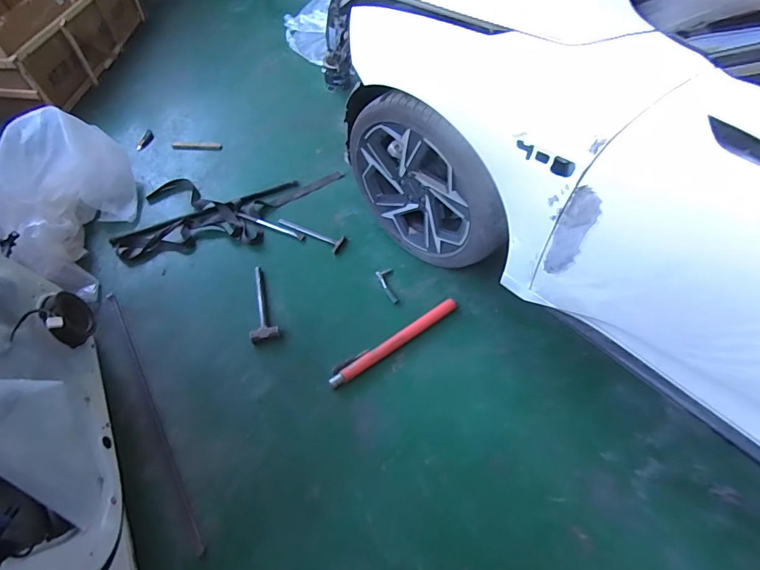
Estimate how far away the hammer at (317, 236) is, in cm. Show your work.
Opposite edges: (277, 221), (347, 240)
Real size across the view ~ 31.0 cm
Size in pixels = sqrt((347 - 277)**2 + (240 - 221)**2) = 73 px
Focal length ~ 430 px
Distance from the camera = focal length * real size / size in pixels = 430 * 31.0 / 73 = 182.6 cm
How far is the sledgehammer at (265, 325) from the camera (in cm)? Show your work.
Opposite edges: (256, 267), (275, 338)
Real size across the view ~ 28.1 cm
Size in pixels = sqrt((275 - 256)**2 + (338 - 267)**2) = 73 px
Distance from the camera = focal length * real size / size in pixels = 430 * 28.1 / 73 = 165.5 cm
